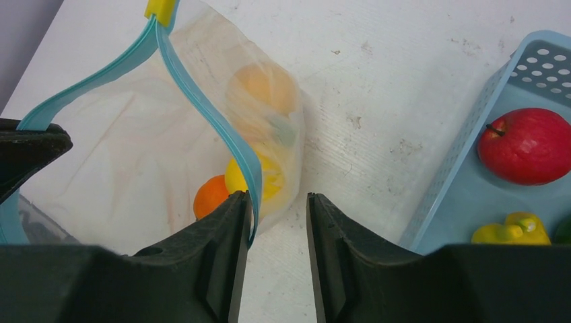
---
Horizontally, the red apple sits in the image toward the right.
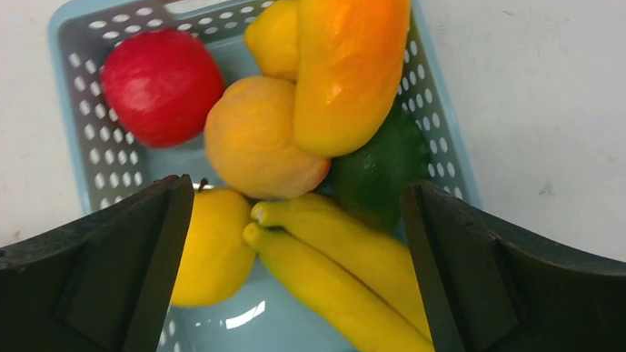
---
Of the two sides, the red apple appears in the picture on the left.
